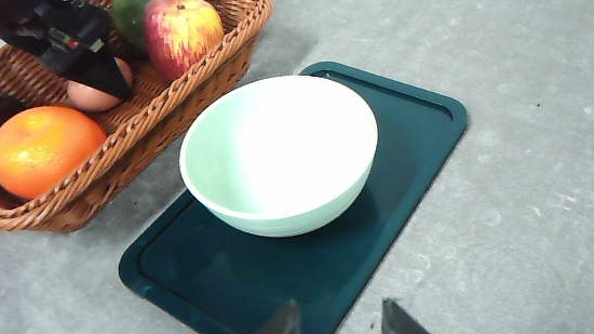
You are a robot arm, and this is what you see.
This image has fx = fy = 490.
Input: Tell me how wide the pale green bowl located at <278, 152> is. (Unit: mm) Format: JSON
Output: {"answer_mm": 126}
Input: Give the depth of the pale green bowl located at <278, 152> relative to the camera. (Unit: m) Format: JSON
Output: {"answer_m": 0.371}
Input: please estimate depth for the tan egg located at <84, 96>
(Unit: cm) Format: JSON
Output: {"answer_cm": 41.9}
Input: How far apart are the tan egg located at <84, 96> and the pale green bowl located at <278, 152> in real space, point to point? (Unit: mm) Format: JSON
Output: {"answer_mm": 185}
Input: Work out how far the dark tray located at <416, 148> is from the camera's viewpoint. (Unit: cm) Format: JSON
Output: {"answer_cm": 39.2}
